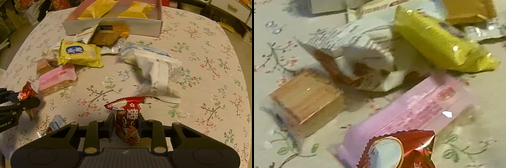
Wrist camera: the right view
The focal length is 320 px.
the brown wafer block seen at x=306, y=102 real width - 1.7 inches
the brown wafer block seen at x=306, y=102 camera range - 7.9 inches
